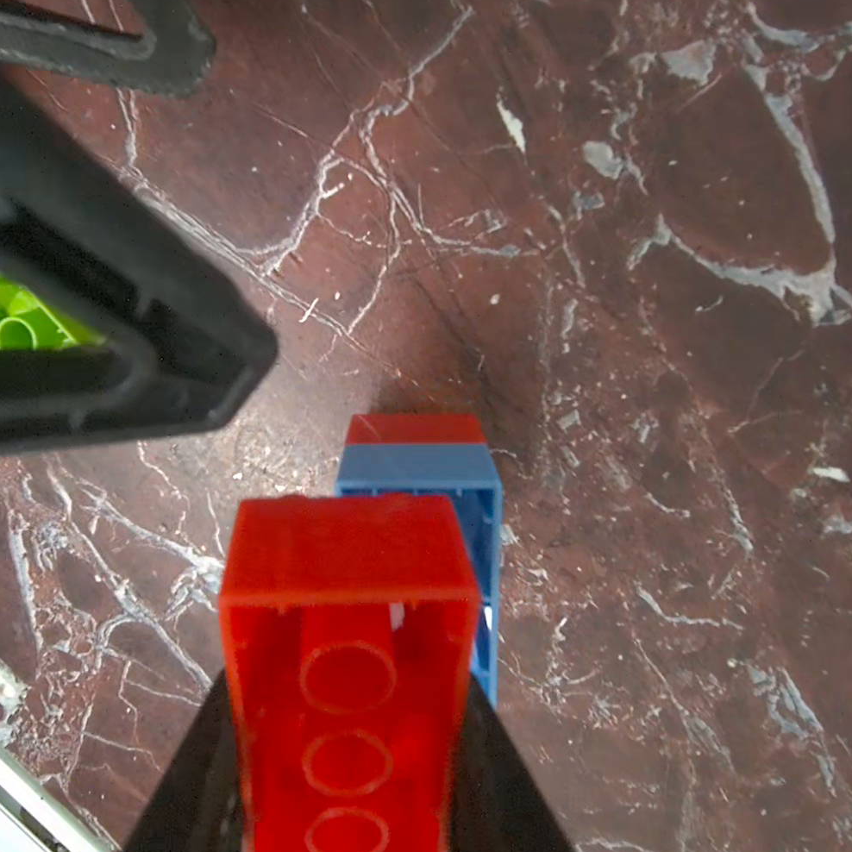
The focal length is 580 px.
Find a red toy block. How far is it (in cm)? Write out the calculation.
Position in the image: (348, 595)
Edges: (230, 692), (466, 692)
Span in the image = 466 - 230 = 236 px
True span: about 3.1 cm
Depth = focal length * true span / span in the image = 580 * 3.1 / 236 = 7.6 cm
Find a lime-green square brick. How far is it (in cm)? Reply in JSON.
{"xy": [9, 318], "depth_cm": 17.5}
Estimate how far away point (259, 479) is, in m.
0.203
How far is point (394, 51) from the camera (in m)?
0.168
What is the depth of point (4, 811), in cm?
25.2
